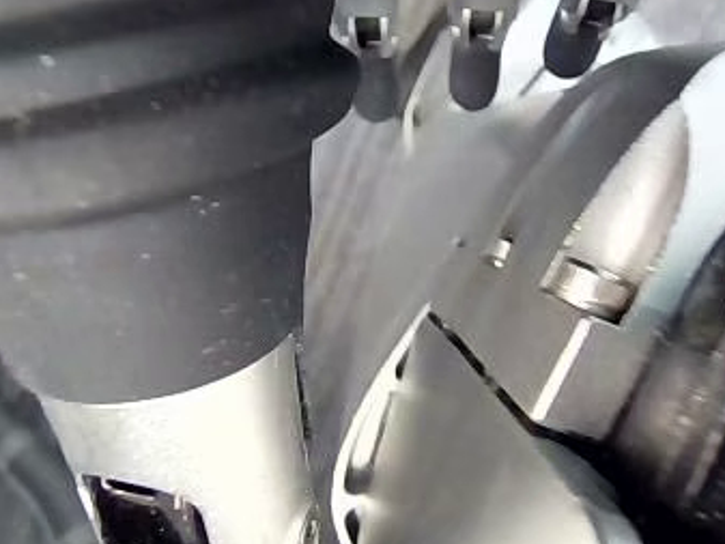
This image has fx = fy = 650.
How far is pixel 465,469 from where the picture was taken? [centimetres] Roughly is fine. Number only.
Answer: 11
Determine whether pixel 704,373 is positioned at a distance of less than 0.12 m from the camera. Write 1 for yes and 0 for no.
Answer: 1
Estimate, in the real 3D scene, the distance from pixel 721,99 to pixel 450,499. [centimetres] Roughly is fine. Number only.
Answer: 8
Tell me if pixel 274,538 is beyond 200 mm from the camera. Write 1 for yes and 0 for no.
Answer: 0
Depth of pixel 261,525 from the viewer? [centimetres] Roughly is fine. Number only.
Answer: 8
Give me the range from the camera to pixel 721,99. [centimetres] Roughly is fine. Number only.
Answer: 10
